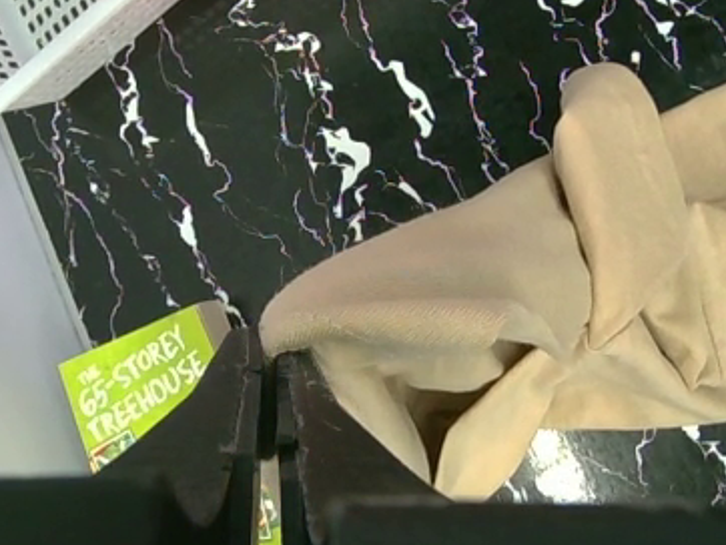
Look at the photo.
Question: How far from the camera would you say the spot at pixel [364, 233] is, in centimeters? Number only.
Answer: 49.5

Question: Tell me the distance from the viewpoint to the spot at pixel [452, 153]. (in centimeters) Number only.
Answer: 47.6

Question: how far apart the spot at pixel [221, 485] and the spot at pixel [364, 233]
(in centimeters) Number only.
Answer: 42.2

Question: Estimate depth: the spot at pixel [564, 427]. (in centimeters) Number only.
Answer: 43.5

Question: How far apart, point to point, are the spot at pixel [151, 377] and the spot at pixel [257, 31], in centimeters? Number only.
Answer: 24.2

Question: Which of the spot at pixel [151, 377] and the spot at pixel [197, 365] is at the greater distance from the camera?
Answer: spot at pixel [151, 377]

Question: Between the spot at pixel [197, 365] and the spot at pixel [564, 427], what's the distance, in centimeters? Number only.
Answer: 35.3

